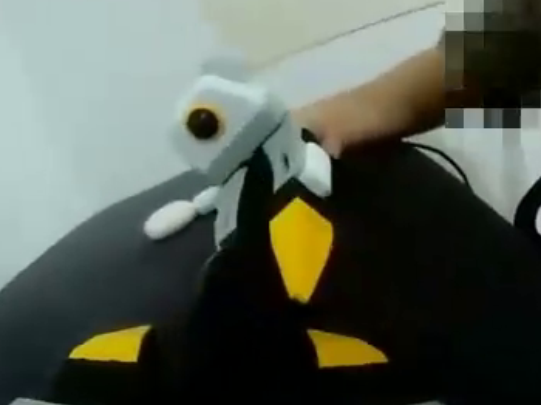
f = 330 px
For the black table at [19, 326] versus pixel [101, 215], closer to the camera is the black table at [19, 326].
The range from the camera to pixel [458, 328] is 0.109 metres.
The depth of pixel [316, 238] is 0.144 metres.
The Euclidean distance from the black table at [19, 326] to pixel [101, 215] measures 0.476 metres.
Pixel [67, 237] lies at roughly 0.638 metres from the camera.
